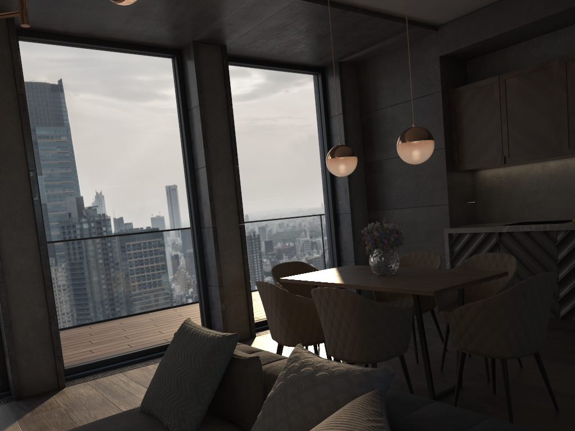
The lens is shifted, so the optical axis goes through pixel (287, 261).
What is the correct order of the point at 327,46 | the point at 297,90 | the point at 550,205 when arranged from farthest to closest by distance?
the point at 297,90, the point at 327,46, the point at 550,205

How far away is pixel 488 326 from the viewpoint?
2659 mm

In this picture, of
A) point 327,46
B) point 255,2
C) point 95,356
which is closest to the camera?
point 255,2

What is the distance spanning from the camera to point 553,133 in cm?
451

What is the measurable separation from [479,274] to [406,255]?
1202 millimetres

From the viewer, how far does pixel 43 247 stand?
4.03 m

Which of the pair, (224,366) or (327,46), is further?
(327,46)

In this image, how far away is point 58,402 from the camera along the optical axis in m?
3.80

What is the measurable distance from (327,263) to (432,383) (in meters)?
3.24

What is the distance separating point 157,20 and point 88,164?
1.40 metres

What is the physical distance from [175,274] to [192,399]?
3.08 meters

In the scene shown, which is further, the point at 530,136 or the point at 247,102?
the point at 247,102

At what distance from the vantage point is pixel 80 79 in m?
4.45

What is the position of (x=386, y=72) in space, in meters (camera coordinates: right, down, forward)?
(1.15, -2.20, 5.76)

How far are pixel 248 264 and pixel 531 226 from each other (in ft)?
9.02

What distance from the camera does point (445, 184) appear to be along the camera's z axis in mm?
5337

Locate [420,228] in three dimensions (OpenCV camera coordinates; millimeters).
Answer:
(1525, -369, 5670)

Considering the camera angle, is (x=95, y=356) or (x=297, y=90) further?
(x=297, y=90)

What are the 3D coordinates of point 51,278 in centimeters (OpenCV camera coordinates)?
(-207, 15, 435)

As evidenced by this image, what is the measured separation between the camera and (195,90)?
4853 millimetres

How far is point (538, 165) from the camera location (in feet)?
16.4

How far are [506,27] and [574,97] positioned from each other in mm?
913

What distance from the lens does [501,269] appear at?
3.65 meters
